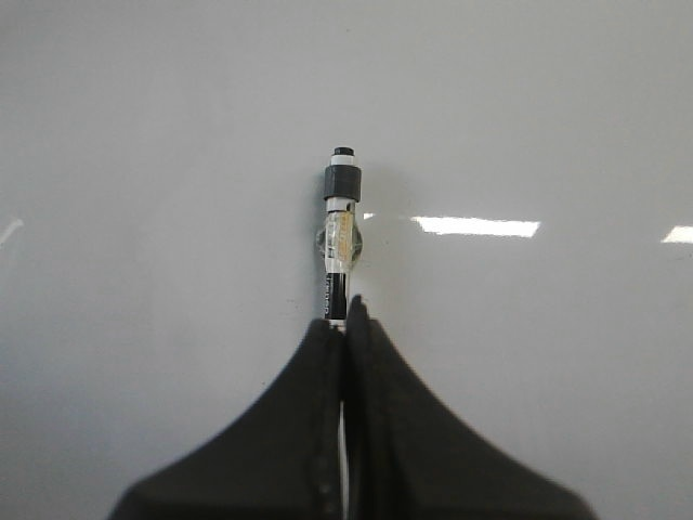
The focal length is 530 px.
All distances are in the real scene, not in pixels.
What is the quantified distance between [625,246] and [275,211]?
23.7cm

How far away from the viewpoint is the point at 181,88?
0.360m

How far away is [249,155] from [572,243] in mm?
225

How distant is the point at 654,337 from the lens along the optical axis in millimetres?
355

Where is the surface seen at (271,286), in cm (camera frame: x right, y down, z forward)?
(-5.0, 3.3, 35.1)

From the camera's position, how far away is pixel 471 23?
37.0 cm

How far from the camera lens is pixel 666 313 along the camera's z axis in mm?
357

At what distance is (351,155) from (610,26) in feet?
0.678

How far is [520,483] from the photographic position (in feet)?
0.203

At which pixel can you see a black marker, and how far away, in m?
(341,217), 0.327 m

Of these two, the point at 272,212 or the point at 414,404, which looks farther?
the point at 272,212

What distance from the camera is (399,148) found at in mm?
362

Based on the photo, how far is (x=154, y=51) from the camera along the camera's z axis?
1.185 feet

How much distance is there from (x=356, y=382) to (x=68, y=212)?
313 millimetres

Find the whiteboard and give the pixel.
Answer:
[162,163]

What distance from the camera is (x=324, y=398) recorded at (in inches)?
3.45

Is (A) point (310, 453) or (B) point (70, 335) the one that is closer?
(A) point (310, 453)

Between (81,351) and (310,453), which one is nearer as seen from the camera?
(310,453)

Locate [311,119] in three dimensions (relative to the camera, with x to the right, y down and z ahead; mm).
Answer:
(-25, -79, 361)
